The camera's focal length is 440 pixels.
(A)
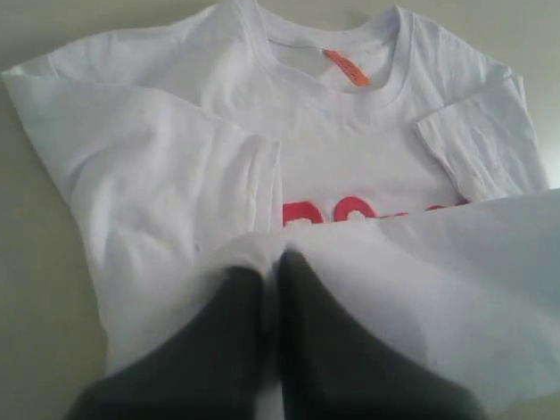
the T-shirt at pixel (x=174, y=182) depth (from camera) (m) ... 0.28
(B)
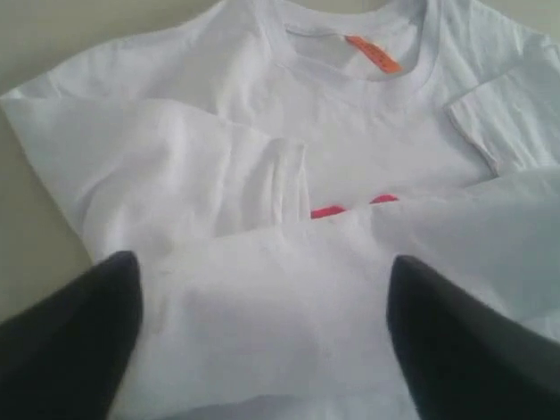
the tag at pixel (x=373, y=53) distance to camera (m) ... 0.34
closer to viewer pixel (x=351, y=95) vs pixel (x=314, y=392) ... pixel (x=314, y=392)
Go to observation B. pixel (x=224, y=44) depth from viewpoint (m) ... 0.29
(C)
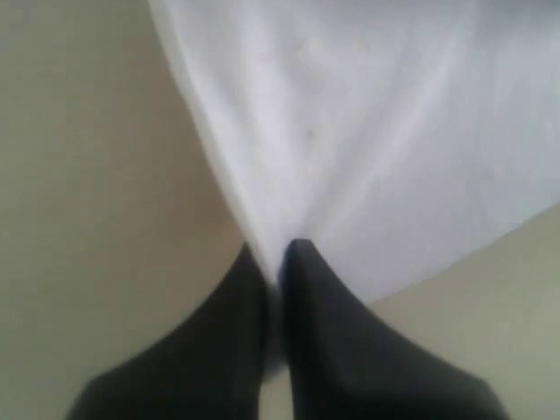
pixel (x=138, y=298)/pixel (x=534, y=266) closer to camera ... pixel (x=138, y=298)
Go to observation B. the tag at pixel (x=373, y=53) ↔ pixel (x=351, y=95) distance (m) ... 0.05
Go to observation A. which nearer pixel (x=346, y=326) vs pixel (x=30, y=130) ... pixel (x=346, y=326)
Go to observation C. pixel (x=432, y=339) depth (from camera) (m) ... 0.19
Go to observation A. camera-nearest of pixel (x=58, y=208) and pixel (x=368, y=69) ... pixel (x=58, y=208)
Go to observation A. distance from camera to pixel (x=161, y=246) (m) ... 0.26
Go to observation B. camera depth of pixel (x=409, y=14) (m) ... 0.37
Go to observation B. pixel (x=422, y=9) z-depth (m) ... 0.38
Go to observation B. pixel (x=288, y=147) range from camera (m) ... 0.29
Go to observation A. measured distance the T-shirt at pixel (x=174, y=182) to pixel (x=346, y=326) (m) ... 0.21
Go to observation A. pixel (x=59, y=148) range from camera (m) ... 0.25
